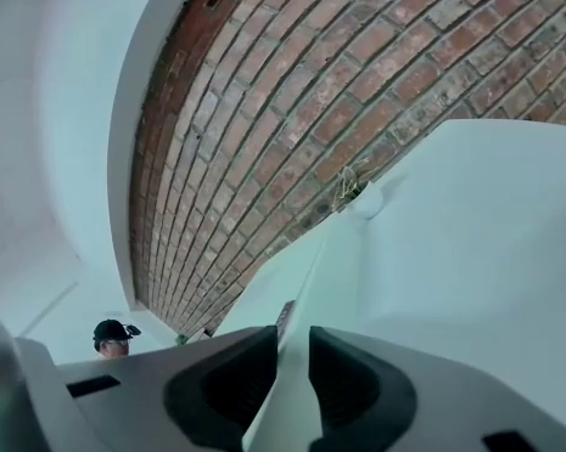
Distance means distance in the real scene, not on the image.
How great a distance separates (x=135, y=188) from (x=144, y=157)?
0.19 metres

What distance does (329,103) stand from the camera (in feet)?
1.13

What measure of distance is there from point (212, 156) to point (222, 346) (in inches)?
20.93

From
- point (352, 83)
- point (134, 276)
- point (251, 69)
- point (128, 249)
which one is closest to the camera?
point (352, 83)

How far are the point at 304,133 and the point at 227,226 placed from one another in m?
0.39

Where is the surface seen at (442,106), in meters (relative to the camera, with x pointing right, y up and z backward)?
(0.311, 0.248, -0.257)

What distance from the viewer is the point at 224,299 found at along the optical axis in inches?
33.56

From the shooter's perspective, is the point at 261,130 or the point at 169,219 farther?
the point at 169,219

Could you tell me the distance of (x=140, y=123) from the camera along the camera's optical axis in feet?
1.76

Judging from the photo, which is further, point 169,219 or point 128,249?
point 128,249

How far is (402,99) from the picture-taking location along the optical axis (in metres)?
0.28

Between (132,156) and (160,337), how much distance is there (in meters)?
1.84

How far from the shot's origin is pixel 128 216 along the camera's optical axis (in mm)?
805

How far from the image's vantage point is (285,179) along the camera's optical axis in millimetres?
459

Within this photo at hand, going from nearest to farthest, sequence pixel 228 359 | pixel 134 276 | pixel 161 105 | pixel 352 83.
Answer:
pixel 228 359 < pixel 352 83 < pixel 161 105 < pixel 134 276

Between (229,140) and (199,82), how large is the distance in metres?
0.19

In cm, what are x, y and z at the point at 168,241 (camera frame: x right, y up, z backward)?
(-53.8, -6.5, -79.3)

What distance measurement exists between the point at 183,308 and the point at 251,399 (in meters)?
1.35

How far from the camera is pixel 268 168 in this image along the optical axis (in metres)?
0.46

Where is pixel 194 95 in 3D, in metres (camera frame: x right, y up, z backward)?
(-0.249, 0.364, -0.432)

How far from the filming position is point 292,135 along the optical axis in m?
0.40

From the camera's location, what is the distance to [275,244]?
57.2 cm

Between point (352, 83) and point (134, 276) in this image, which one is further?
point (134, 276)
